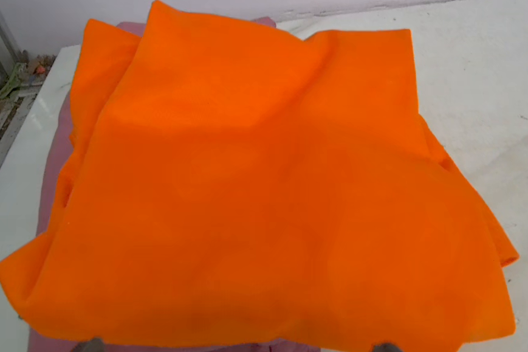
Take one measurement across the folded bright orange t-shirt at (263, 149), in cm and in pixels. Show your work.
Actual span ≈ 16.5 cm
Opposite edges: (251, 341), (272, 28)
Span in pixels = sqrt((272 - 251)^2 + (341 - 28)^2) = 314 px
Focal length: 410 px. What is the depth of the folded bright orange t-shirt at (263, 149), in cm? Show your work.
Depth = focal length * actual span / span in pixels = 410 * 16.5 / 314 = 21.5 cm
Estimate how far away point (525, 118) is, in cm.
32.4
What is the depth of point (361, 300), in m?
0.17
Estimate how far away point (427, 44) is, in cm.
40.4
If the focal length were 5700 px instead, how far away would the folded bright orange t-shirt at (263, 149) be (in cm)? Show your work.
Depth = focal length * actual span / span in pixels = 5700 * 16.5 / 314 = 299.5 cm
